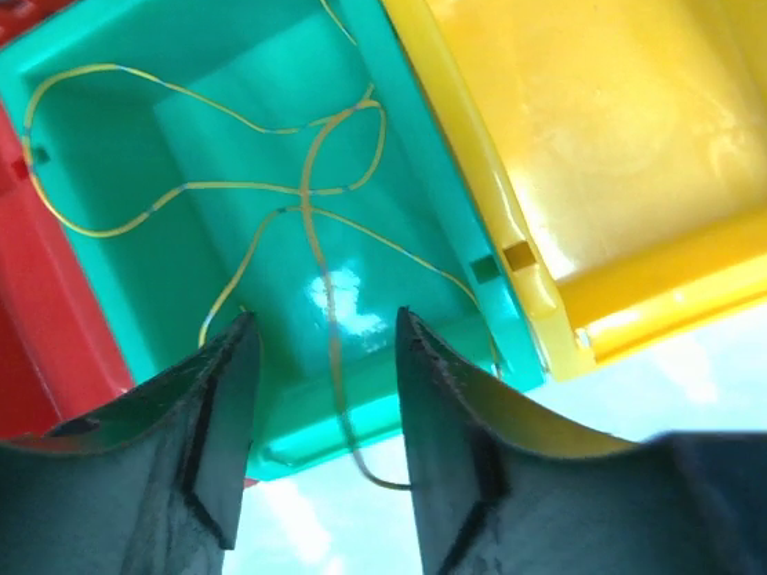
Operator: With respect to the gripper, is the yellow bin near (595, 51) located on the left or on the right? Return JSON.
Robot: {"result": "right"}
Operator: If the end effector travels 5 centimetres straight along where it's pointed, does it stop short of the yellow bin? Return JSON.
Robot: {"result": true}
